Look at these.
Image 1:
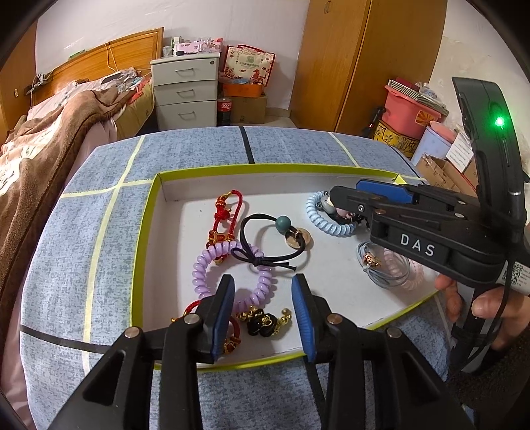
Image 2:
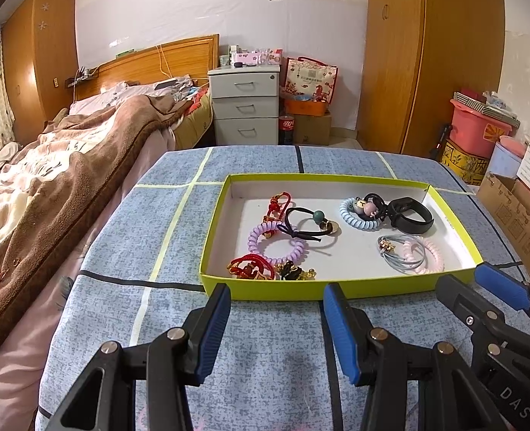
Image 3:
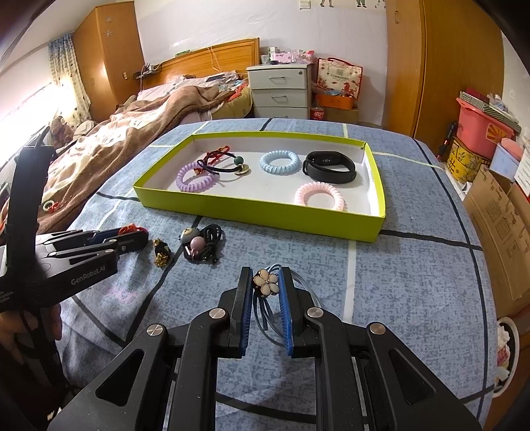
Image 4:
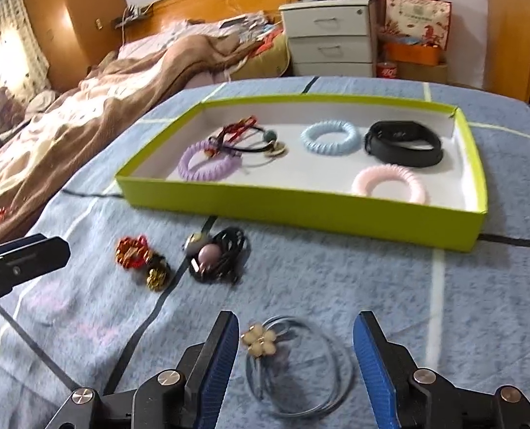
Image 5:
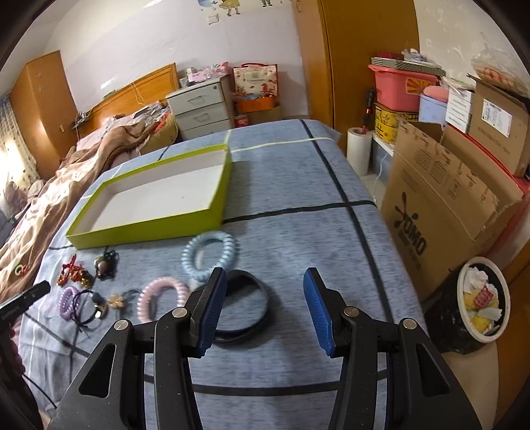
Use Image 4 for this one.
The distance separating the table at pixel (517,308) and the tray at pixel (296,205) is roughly 14.2 cm.
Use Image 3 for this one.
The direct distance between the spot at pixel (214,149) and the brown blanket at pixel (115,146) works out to 63.4 cm.
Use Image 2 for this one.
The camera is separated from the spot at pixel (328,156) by 37.7 cm.
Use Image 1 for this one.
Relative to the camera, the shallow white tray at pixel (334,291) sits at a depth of 14.1 cm.
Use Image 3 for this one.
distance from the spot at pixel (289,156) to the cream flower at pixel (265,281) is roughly 20.6 cm
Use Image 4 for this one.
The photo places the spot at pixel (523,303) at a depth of 11.4 cm.
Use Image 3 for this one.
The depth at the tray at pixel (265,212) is 17.6 cm.
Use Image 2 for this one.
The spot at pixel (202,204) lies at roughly 28.7 cm from the camera.
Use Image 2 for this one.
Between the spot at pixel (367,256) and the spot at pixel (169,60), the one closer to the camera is the spot at pixel (367,256).
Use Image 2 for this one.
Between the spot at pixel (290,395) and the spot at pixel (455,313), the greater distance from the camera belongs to the spot at pixel (290,395).
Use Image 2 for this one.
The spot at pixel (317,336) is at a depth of 16.0 cm.
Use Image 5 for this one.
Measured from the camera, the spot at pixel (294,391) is 9.6 cm away.
